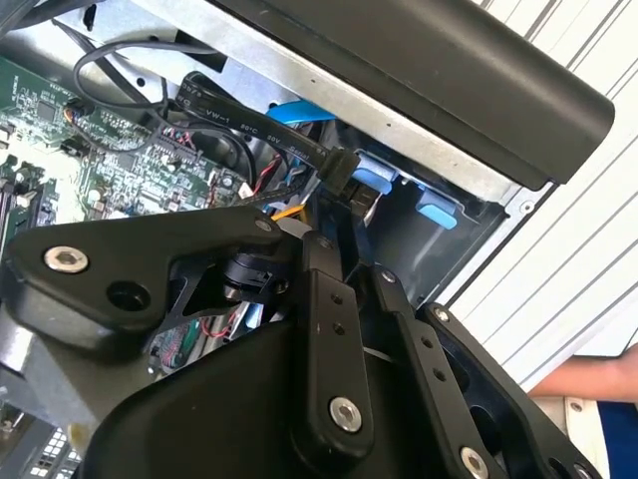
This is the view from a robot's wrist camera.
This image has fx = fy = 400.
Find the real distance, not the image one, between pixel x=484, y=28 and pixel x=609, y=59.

0.228m.

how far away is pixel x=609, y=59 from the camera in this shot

0.277m.

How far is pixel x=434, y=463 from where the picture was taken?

0.065m.

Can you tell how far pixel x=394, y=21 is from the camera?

0.115m.

